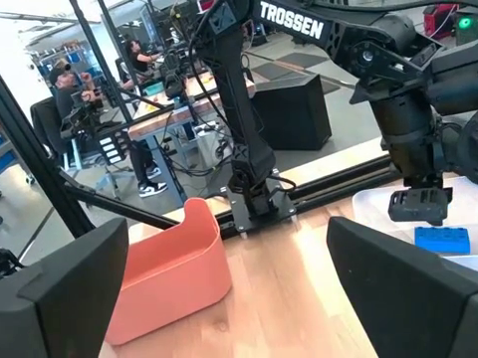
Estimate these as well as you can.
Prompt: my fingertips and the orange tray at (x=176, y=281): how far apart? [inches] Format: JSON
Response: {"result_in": 15.6}

